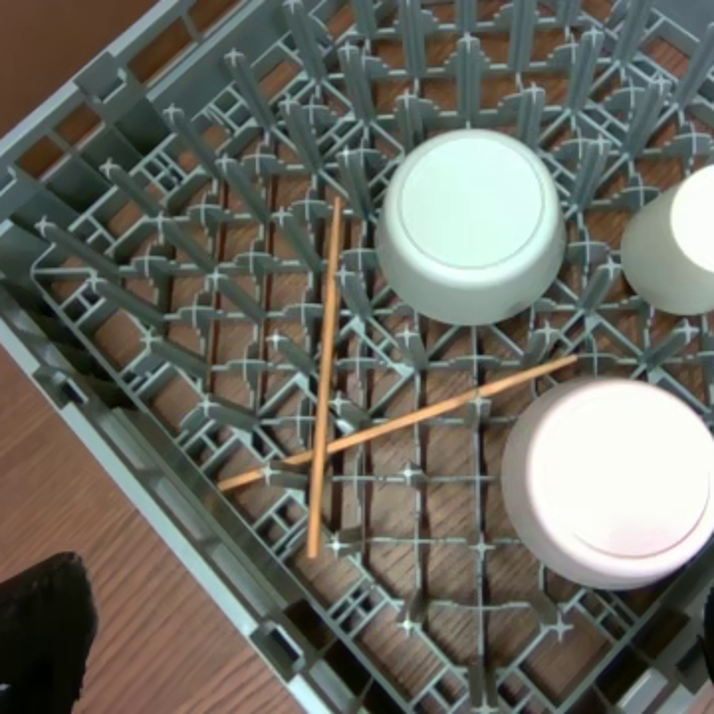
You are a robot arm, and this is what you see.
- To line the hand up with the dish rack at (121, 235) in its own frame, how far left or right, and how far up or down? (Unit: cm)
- left: 20.3 cm / down: 4.3 cm
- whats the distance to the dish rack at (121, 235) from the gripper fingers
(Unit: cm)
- 43.8 cm
